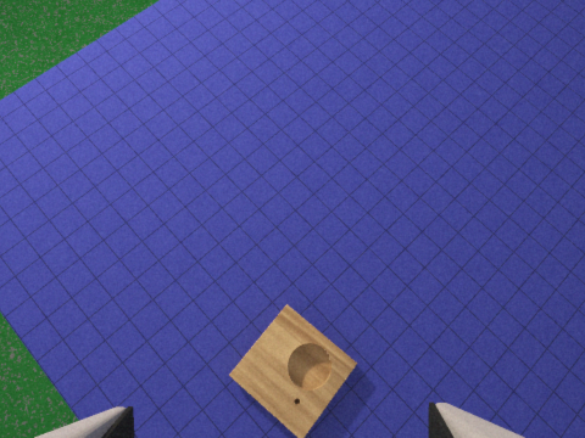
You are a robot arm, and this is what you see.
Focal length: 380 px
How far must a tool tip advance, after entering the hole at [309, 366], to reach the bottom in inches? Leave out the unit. 0.5
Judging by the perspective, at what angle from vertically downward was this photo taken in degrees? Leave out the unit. 18
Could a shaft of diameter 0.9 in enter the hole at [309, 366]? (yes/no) Yes
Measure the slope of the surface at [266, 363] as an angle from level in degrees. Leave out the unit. 0
